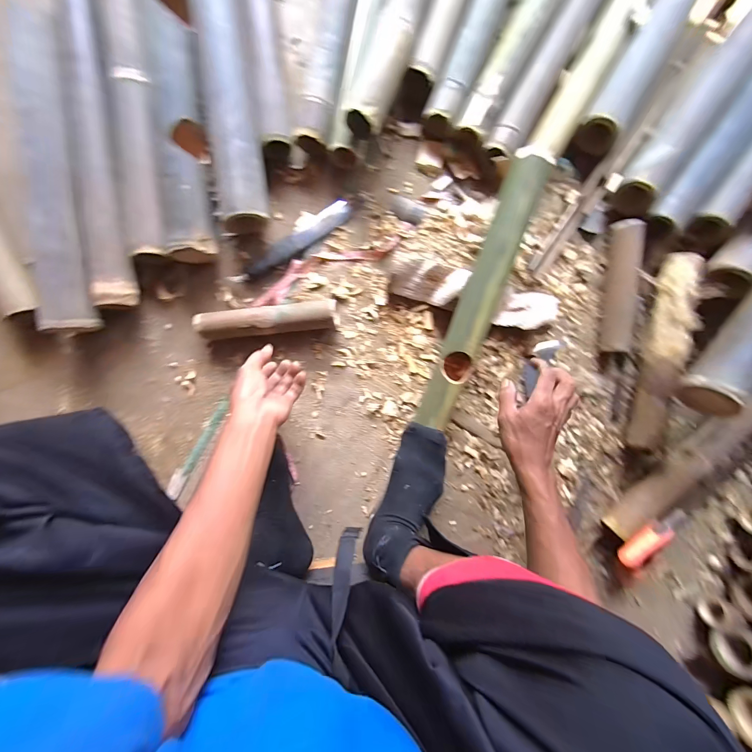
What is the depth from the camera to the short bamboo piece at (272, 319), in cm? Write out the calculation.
Opposite edges: (193, 328), (335, 313)
True span across the line of sight ~ 24.7 cm
Span in pixels = sqrt((335 - 193)**2 + (328 - 313)**2) = 143 px
Focal length ~ 320 px
Distance from the camera = focal length * true span / span in pixels = 320 * 24.7 / 143 = 55.3 cm
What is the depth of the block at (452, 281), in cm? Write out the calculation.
Opposite edges: (388, 268), (556, 319)
True span across the line of sight ~ 31.6 cm
Span in pixels = sqrt((556 - 388)**2 + (319 - 268)**2) = 176 px
Distance from the camera = focal length * true span / span in pixels = 320 * 31.6 / 176 = 57.5 cm
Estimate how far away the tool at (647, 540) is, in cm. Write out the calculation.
Opposite edges: (623, 566), (682, 510)
True span across the line of sight ~ 14.5 cm
Span in pixels = sqrt((682 - 623)**2 + (566 - 510)**2) = 81 px
Distance from the camera = focal length * true span / span in pixels = 320 * 14.5 / 81 = 57.3 cm
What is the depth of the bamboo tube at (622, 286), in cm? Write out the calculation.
Opposite edges: (628, 219), (613, 353)
True span across the line of sight ~ 25.5 cm
Span in pixels = sqrt((628 - 613)**2 + (353 - 219)**2) = 135 px
Distance from the camera = focal length * true span / span in pixels = 320 * 25.5 / 135 = 60.4 cm
